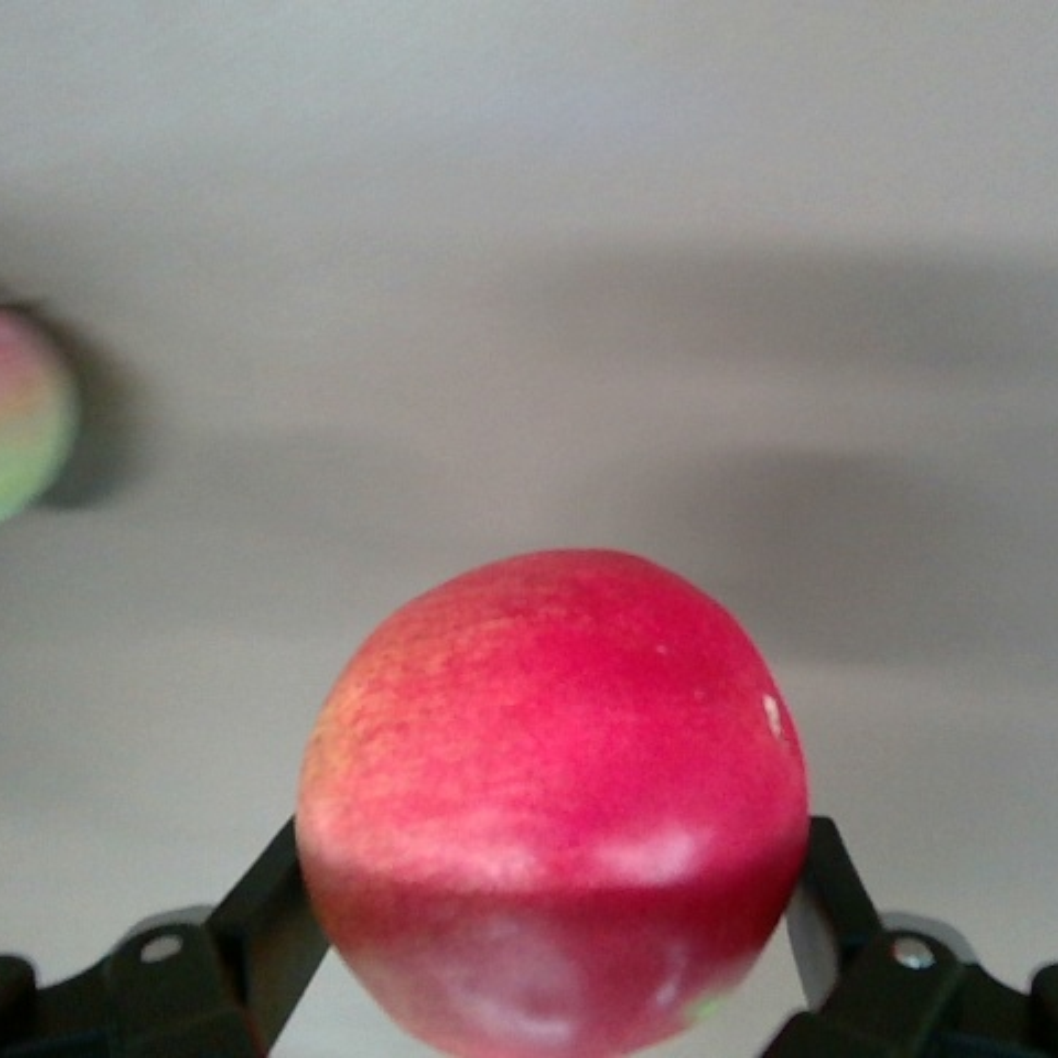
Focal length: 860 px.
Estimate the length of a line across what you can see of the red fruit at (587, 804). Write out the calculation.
Physical size: about 7.4 cm
Opposite edges: (298, 804), (805, 804)
Size in the image = 805 - 298 = 507 px
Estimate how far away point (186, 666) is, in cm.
32.6
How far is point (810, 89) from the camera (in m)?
0.230
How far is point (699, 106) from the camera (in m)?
0.233
